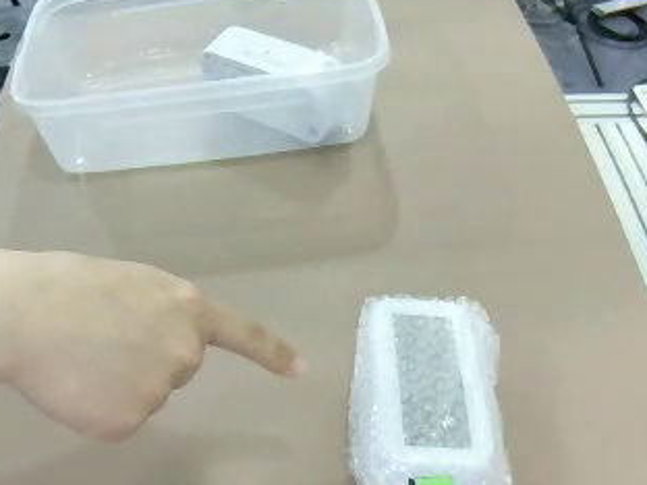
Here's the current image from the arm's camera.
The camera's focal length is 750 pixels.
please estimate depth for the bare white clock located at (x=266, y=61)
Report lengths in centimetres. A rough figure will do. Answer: approximately 67 centimetres
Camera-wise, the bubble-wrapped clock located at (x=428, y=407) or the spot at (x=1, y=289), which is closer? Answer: the spot at (x=1, y=289)
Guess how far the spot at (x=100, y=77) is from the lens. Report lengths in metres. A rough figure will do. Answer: approximately 0.77 metres
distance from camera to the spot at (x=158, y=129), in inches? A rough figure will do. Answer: approximately 25 inches
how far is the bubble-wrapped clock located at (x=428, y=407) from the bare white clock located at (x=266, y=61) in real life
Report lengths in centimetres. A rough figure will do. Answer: approximately 36 centimetres
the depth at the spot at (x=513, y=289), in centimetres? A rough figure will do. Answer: approximately 59 centimetres
